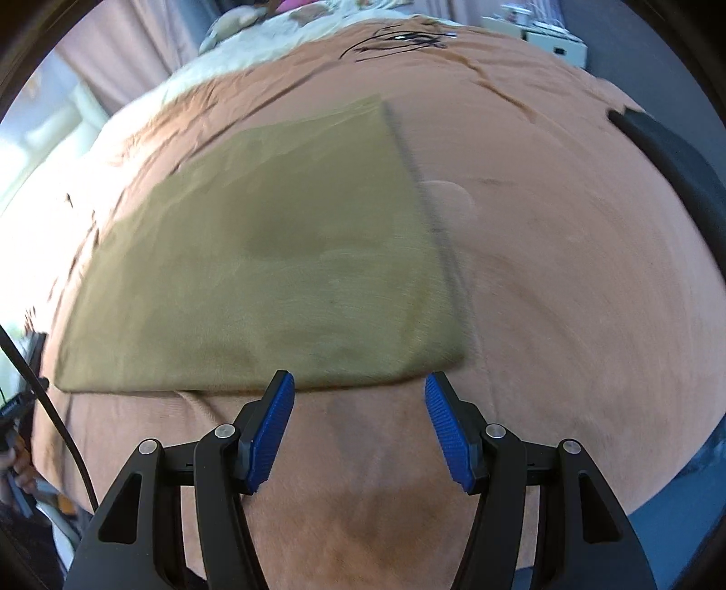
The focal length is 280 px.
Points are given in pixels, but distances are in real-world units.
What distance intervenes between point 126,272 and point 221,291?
0.23 metres

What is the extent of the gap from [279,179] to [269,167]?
38 mm

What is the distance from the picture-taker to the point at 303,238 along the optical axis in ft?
0.78

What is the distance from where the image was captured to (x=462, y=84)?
0.30 meters

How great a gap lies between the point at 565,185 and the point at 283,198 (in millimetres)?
268

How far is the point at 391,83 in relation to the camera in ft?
1.10

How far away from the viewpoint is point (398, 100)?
301mm

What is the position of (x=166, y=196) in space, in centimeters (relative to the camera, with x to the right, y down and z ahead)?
(-32.0, -18.6, 37.0)

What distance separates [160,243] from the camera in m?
0.31

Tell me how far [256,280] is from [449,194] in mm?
176

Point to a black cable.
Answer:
[51, 409]

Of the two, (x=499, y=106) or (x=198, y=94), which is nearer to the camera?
(x=499, y=106)

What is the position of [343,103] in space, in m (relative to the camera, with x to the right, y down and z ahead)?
(-0.025, -0.288, 0.331)

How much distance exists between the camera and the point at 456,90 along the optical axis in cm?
29.0

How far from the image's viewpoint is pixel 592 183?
19.1cm

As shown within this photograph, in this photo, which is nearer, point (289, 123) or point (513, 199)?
point (513, 199)

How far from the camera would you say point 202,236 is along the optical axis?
0.917 ft

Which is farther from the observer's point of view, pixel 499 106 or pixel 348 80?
pixel 348 80

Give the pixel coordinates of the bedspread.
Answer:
[566,295]
